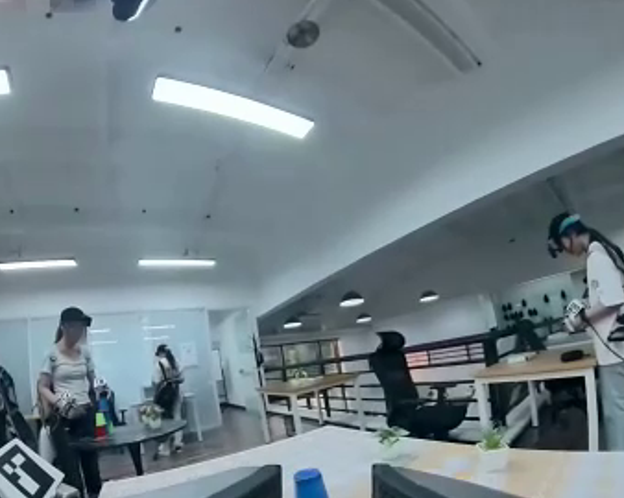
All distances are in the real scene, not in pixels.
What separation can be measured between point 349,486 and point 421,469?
0.525ft

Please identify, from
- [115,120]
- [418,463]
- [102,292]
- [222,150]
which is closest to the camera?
[418,463]

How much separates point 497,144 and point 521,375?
74.48 inches

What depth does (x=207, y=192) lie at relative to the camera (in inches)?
165.75

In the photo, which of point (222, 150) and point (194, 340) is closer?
point (222, 150)

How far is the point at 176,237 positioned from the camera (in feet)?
17.078

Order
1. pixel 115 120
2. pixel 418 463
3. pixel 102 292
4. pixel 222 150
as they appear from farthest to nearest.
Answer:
pixel 102 292 → pixel 222 150 → pixel 115 120 → pixel 418 463

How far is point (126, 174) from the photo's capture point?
3.458m

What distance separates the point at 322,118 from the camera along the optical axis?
3251 mm

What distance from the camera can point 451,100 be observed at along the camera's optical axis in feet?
8.555

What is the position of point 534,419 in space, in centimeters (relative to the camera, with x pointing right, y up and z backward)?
(213.6, -147.0, -184.2)

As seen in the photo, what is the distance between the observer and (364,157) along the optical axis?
11.682ft

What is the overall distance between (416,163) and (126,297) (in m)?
4.946

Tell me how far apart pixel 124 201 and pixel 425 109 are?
4148mm

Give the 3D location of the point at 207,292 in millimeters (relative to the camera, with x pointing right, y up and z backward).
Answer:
(-2052, -784, -5299)

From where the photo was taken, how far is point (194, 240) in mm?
5378

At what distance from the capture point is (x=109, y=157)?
10.228 ft

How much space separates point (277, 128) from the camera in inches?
89.43

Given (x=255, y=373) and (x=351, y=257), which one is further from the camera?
(x=255, y=373)

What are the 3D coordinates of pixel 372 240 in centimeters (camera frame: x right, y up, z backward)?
(69.7, 11.1, -328.3)

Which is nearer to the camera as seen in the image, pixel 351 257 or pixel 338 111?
pixel 338 111

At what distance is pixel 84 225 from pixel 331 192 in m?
4.003

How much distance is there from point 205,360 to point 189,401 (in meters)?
1.010
